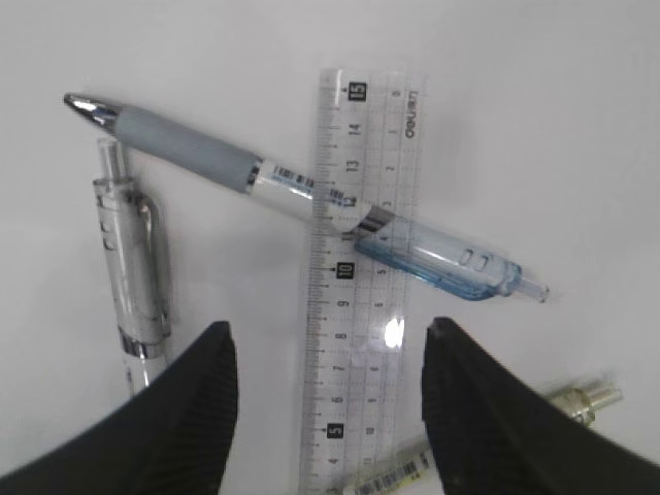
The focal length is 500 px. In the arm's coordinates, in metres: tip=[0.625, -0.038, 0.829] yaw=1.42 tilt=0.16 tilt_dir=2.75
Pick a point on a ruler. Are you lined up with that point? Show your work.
Ruler: pixel (362, 278)
Spot straight below the gripper: (320, 279)
Offset right in the image ≈ 0.013 m
Offset up in the image ≈ 0.000 m
Image right, in the arm's axes = (cos(yaw), sin(yaw)) = (cos(1.42), sin(1.42)) = (0.150, 0.989)
Image up, in the arm's axes = (-sin(yaw), cos(yaw)) = (-0.989, 0.150)
Move = offset right × image right + offset up × image up = 0.013 × (0.150, 0.989) + 0.000 × (-0.989, 0.150) = (0.002, 0.013) m
New position = tip + move = (0.625, -0.038) + (0.002, 0.013) = (0.627, -0.025) m
Distance to move = √(0.002² + 0.013²) = 0.013 m
Lined up (within 0.02 m)? 0.013 < 0.02, so yes
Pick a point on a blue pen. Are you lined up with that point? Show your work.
Blue pen: pixel (309, 195)
Spot straight below the gripper: (320, 279)
Offset right in the image ≈ -0.003 m
Offset up in the image ≈ 0.026 m
Image right, in the arm's axes = (cos(yaw), sin(yaw)) = (cos(1.42), sin(1.42)) = (0.150, 0.989)
Image up, in the arm's axes = (-sin(yaw), cos(yaw)) = (-0.989, 0.150)
Move = offset right × image right + offset up × image up = -0.003 × (0.150, 0.989) + 0.026 × (-0.989, 0.150) = (-0.026, 0.001) m
New position = tip + move = (0.625, -0.038) + (-0.026, 0.001) = (0.599, -0.037) m
Distance to move = √((-0.026)² + 0.001²) = 0.026 m
Lined up (within 0.02 m)? 0.026 ≥ 0.02, so no
